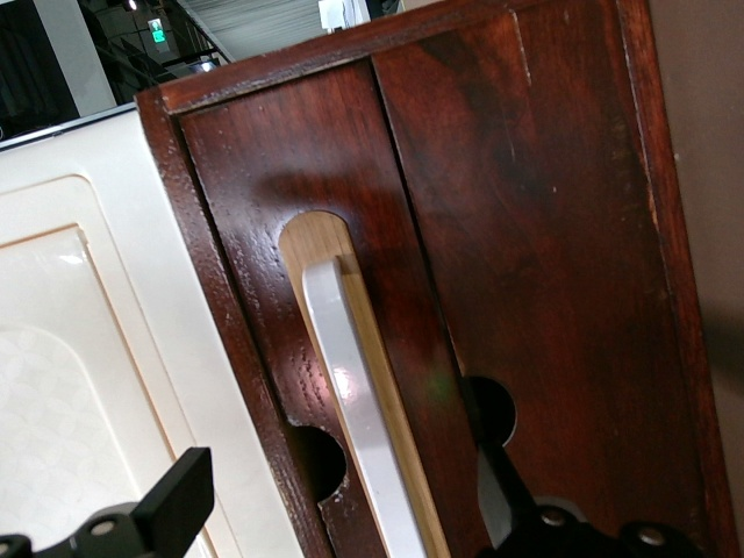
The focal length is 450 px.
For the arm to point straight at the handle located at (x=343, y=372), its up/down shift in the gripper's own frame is 0.8 inches up.
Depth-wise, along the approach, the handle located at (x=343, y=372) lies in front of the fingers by 0.2 inches.
